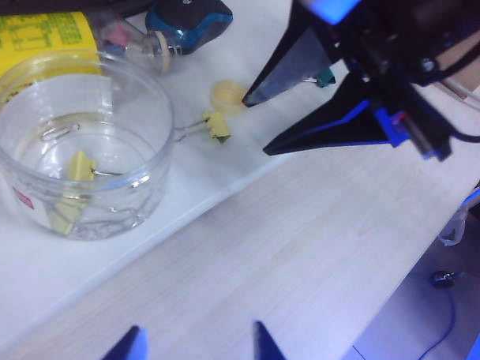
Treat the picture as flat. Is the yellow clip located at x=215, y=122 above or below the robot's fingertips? above
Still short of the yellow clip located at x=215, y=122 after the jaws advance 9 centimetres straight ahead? yes
